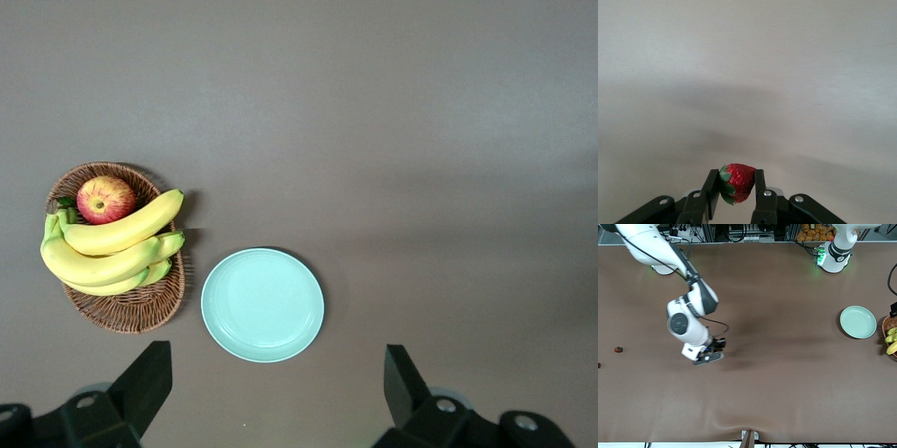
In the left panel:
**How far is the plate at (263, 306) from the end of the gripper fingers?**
44.6 cm

